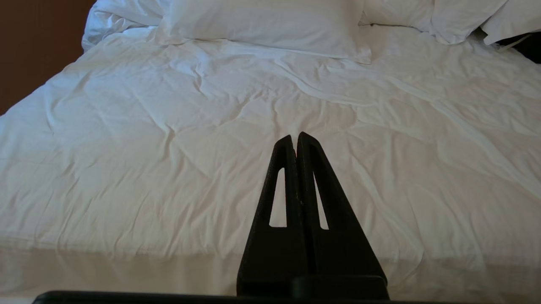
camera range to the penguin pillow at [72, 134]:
No penguin pillow in this image.
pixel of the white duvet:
[169, 148]
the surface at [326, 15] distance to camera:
36.7 inches.
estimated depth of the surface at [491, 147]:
22.6 inches.
